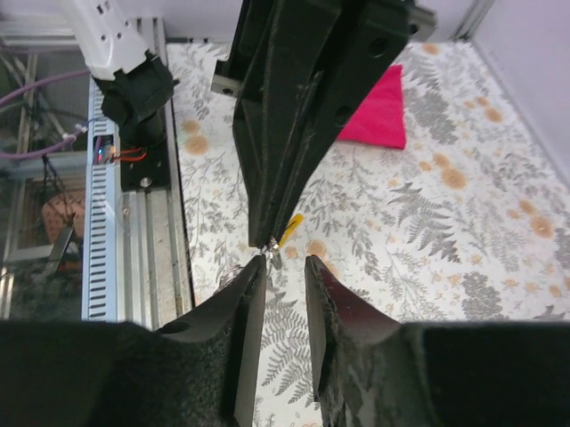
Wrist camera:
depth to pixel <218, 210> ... 51.7 centimetres.
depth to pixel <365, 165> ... 60.2 centimetres.
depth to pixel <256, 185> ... 18.7 centimetres.
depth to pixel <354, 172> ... 59.1 centimetres.
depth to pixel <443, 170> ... 62.6 centimetres.
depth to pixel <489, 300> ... 52.0 centimetres.
